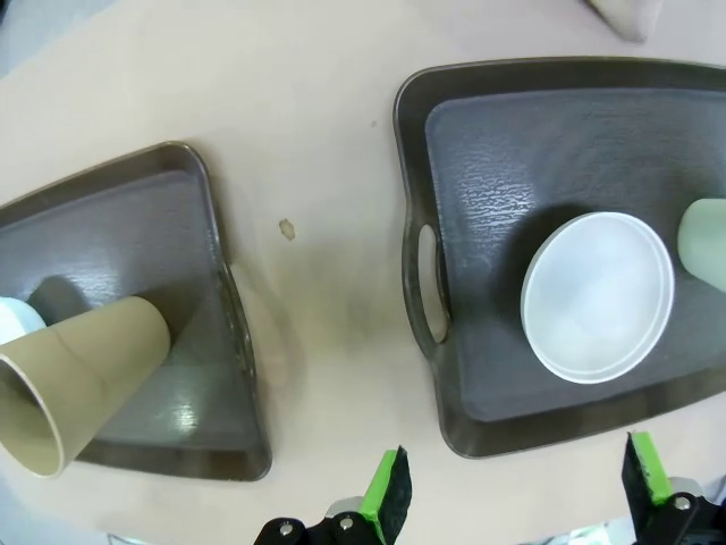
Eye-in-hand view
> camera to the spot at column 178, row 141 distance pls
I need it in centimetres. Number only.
24.4
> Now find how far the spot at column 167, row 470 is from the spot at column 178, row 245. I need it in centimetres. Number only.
21.0
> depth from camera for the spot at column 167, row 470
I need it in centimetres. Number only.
32.2
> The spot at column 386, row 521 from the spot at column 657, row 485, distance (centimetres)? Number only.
6.9
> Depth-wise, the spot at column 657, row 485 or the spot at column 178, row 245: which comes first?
spot at column 657, row 485
